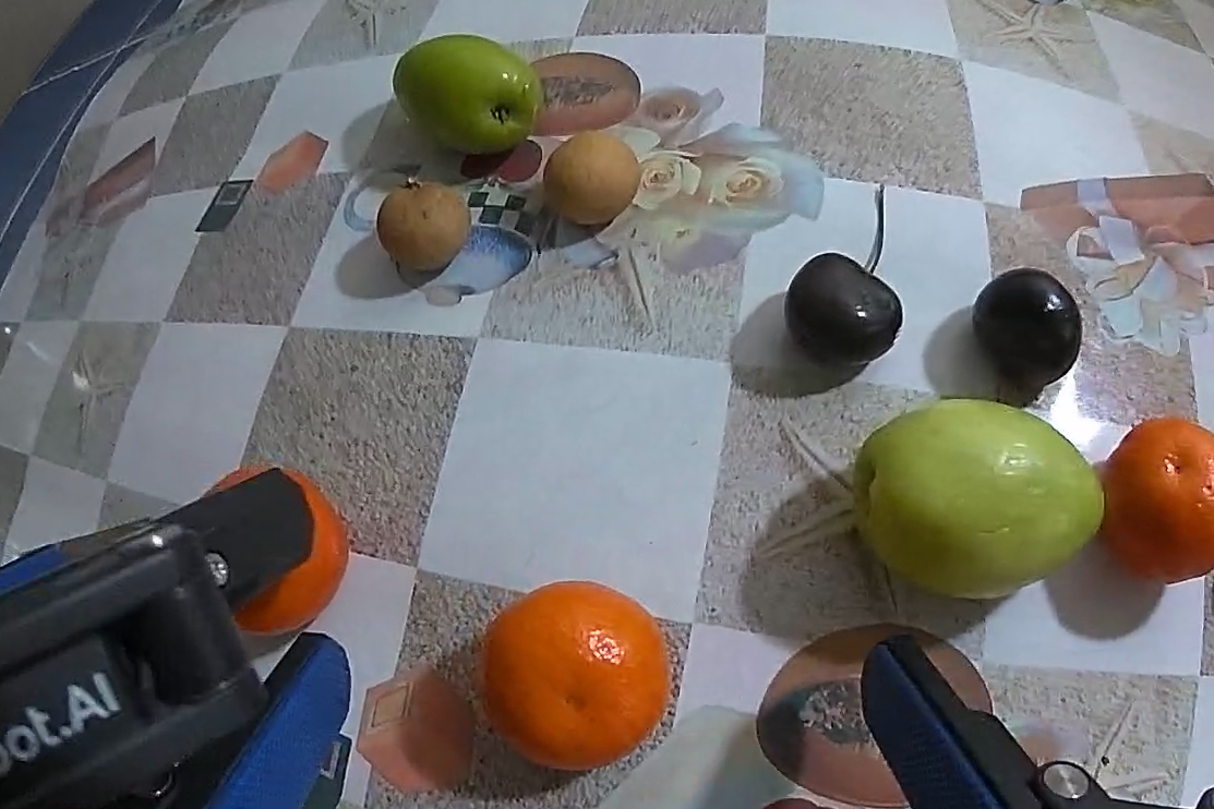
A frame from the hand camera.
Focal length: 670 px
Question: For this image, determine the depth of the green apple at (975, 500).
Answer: 0.104 m

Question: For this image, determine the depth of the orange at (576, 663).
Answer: 0.112 m

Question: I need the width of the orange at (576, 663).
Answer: 0.034 m

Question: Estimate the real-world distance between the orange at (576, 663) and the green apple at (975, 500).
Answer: 0.076 m

